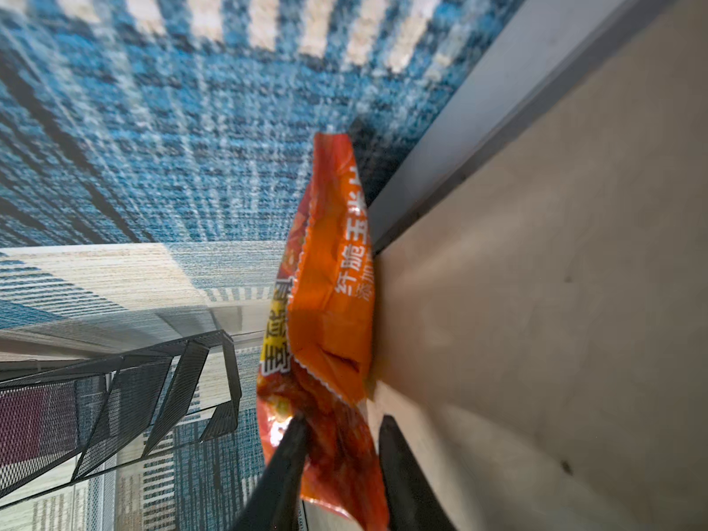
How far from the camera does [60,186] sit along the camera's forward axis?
12.1 cm

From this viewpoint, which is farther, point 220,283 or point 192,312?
point 192,312

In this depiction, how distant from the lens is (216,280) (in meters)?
0.286

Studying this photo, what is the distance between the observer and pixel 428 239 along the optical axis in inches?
3.60

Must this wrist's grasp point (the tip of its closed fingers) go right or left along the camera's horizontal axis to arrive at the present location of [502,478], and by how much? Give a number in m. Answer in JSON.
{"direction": "right", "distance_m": 0.039}

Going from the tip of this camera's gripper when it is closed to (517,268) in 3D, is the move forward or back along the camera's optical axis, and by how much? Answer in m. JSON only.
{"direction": "back", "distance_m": 0.032}

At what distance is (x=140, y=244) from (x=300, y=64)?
0.161 meters

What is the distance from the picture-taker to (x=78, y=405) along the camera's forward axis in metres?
0.577

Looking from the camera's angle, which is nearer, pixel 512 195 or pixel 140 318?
pixel 512 195

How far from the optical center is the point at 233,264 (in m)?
0.248

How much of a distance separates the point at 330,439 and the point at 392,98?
106 millimetres

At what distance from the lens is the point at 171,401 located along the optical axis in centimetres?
38.2

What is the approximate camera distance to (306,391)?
94mm

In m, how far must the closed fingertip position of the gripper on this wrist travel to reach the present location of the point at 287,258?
0.057

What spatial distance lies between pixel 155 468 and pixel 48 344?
1.320 ft

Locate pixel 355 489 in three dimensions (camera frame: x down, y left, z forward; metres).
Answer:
(0.058, 0.000, 0.084)

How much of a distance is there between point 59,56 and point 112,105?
0.054ft

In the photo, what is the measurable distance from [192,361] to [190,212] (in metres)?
0.338

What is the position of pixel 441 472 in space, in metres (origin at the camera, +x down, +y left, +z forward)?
(0.060, -0.027, 0.095)

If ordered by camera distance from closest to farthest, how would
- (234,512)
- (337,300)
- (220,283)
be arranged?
(337,300)
(220,283)
(234,512)

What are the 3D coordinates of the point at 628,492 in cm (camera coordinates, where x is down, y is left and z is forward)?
(3.3, -4.2, 4.8)

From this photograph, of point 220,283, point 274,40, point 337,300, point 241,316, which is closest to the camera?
point 274,40

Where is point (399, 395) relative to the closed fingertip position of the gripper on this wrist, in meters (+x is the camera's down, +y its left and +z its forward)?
(-0.002, -0.022, 0.022)

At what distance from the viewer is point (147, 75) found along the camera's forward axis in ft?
0.271

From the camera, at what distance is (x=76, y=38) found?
0.232 feet

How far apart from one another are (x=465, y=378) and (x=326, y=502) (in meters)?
0.050

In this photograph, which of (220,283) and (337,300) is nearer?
(337,300)
